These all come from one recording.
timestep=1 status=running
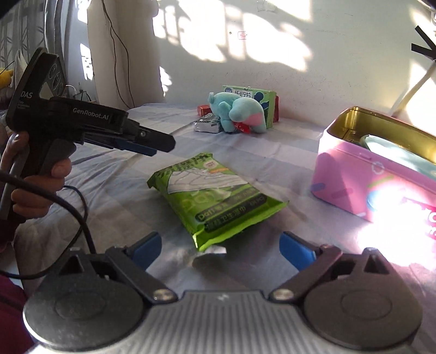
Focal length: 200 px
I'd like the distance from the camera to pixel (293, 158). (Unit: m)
0.286 metres
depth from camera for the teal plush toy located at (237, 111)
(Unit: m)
0.310 metres
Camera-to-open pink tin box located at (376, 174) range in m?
0.147 metres
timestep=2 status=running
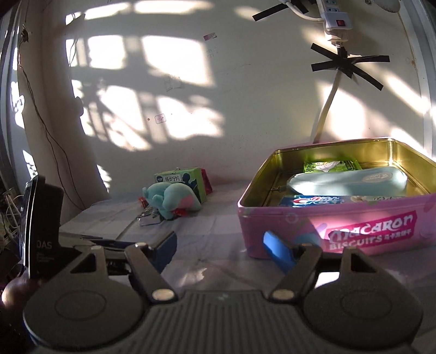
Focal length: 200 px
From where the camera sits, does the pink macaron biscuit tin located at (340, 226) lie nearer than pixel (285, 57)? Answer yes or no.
yes
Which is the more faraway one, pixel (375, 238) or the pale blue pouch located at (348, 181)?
the pale blue pouch located at (348, 181)
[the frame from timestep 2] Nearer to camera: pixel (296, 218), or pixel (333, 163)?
pixel (296, 218)
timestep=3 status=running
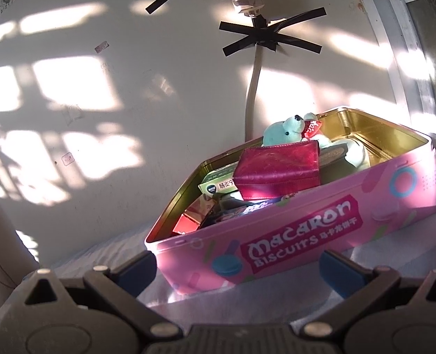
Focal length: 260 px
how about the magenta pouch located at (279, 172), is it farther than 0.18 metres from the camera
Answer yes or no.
yes
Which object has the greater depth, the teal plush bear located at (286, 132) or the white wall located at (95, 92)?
the white wall
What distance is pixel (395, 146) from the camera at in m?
0.272 metres
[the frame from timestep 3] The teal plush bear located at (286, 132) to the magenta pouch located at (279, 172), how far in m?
0.161 metres
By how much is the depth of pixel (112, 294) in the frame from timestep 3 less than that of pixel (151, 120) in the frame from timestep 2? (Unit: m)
0.460 metres
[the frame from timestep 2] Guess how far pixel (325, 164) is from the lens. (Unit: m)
0.407 metres
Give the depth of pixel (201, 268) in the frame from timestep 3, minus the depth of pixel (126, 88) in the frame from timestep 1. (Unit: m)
-0.495 metres
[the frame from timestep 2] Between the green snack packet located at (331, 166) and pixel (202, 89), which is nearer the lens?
the green snack packet located at (331, 166)
